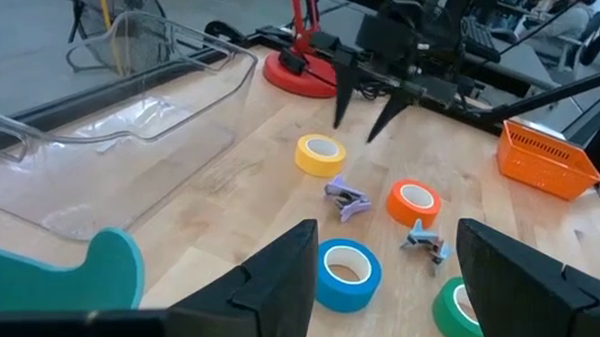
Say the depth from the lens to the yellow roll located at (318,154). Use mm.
Roughly 454 mm.

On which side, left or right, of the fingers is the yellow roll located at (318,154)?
Left.

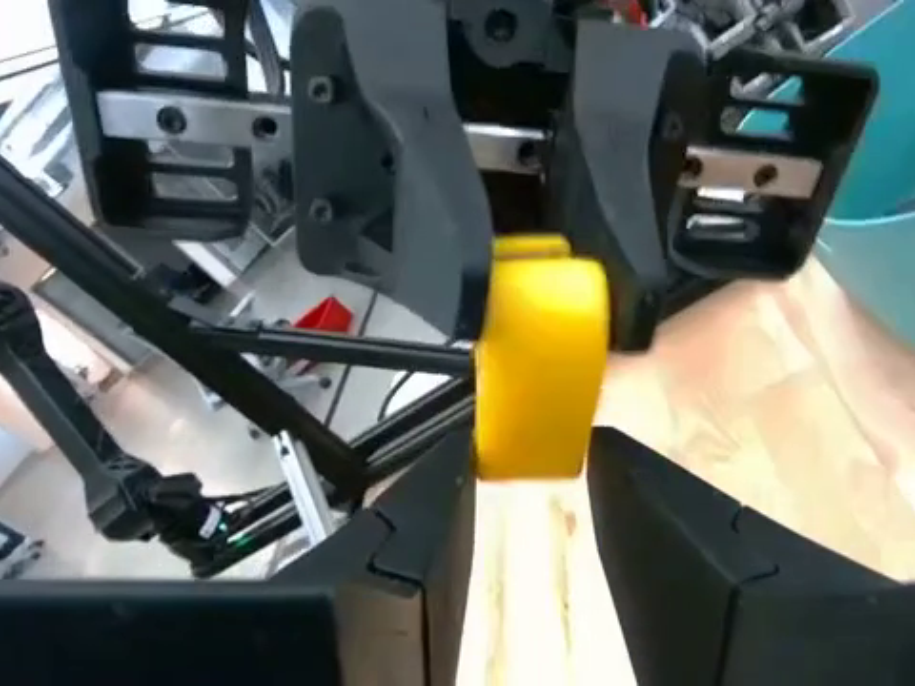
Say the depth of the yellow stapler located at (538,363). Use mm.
Roughly 89 mm.

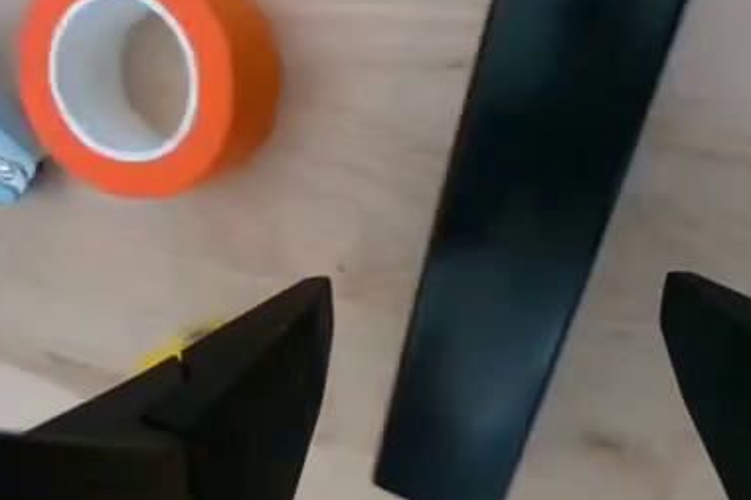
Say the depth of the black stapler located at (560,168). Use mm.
Roughly 110 mm.

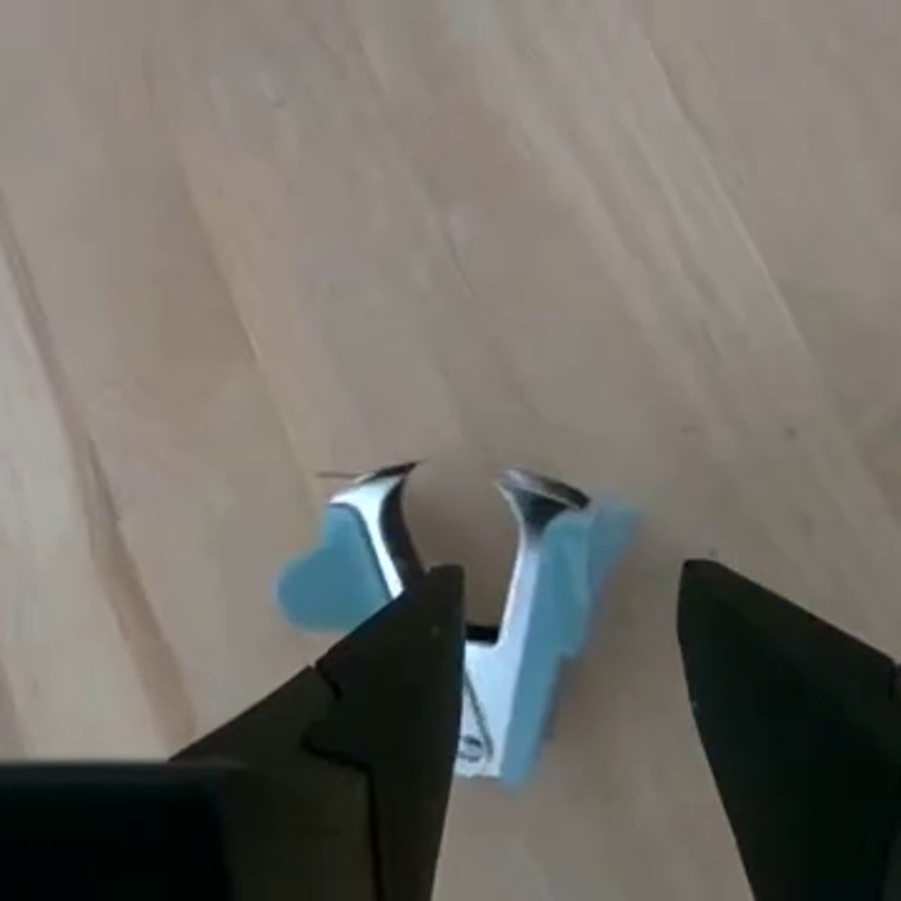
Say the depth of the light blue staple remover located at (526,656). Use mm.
Roughly 123 mm.

